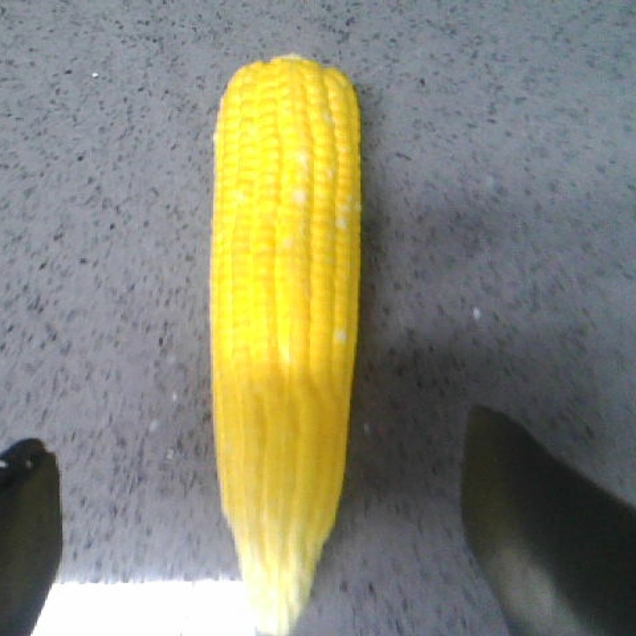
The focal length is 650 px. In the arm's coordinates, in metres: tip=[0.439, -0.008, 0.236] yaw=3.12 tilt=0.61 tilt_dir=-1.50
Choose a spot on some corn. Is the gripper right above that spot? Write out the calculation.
Corn: pixel (285, 268)
Going straight down, the gripper lands at: (285, 477)
Error right in the image ≈ 0.002 m
Error up in the image ≈ 0.063 m
Image right, in the arm's axes = (cos(yaw), sin(yaw)) = (cos(3.12), sin(3.12)) = (-1.000, 0.022)
Image up, in the arm's axes = (-sin(yaw), cos(yaw)) = (-0.022, -1.000)
Move = error right * image right + error up * image up = 0.002 * (-1.000, 0.022) + 0.063 * (-0.022, -1.000) = (-0.003, -0.063) m
Goal = tip + move = (0.439, -0.008) + (-0.003, -0.063) = (0.436, -0.071) m
Distance to move = sqrt((-0.003)^2 + (-0.063)^2) = 0.063 m
Lined up (within 0.02 m)? 0.063 >= 0.02, so no
